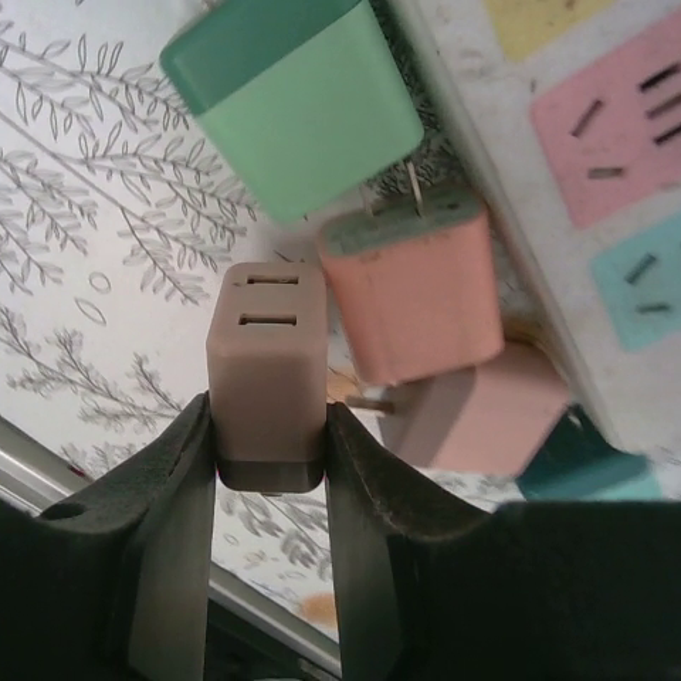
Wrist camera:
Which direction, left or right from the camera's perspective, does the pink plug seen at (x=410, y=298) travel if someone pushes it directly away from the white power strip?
Left
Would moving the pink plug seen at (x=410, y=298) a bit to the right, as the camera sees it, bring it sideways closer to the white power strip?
Yes
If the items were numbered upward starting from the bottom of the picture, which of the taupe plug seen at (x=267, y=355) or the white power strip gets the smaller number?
The taupe plug
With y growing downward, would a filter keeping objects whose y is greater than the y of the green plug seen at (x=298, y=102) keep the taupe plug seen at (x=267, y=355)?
Yes
